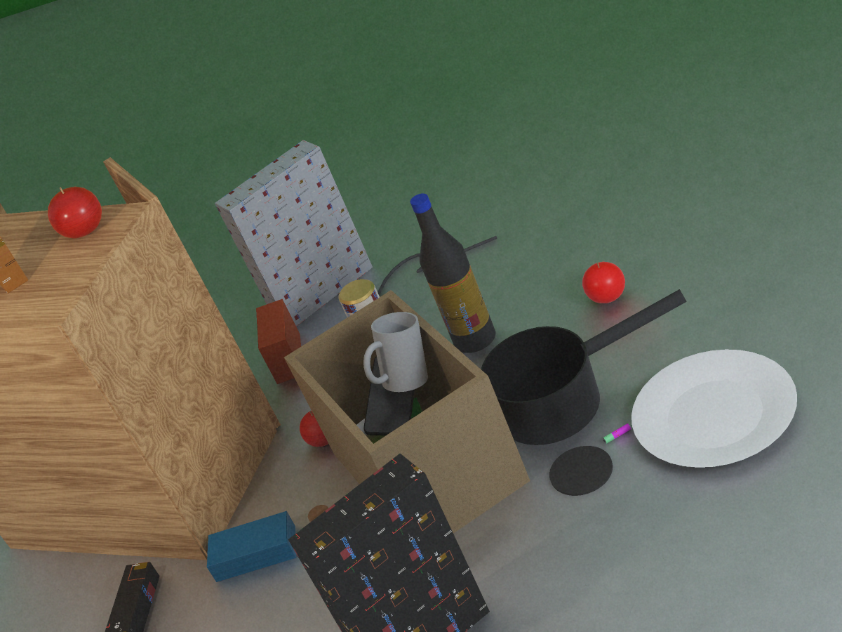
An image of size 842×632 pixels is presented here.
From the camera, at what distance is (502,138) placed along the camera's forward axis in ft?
9.235

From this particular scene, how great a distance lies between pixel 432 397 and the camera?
88.90 inches

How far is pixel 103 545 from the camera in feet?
7.267

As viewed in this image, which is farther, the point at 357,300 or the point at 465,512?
the point at 357,300

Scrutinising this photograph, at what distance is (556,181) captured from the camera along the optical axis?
2630 millimetres

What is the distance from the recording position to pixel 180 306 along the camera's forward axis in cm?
209.4

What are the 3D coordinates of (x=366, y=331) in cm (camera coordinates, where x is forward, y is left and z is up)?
(214.3, 8.6, -2.5)

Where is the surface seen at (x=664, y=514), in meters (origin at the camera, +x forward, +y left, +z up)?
(1.911, -0.341, -0.278)

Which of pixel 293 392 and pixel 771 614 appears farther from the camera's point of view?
pixel 293 392

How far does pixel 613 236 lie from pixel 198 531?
900 millimetres

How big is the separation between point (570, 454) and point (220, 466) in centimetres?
55.9

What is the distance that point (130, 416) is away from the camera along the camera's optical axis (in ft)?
6.489

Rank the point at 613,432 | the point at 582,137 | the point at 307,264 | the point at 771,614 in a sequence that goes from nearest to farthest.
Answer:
the point at 771,614 → the point at 613,432 → the point at 307,264 → the point at 582,137

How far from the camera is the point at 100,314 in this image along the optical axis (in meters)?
1.925

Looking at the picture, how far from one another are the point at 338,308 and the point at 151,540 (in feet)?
1.973

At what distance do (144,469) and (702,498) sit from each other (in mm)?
813

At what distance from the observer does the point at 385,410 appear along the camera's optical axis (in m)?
2.072

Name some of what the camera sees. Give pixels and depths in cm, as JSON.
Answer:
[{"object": "plate", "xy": [714, 408], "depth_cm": 202.9}, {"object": "coaster", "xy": [581, 470], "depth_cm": 202.0}]
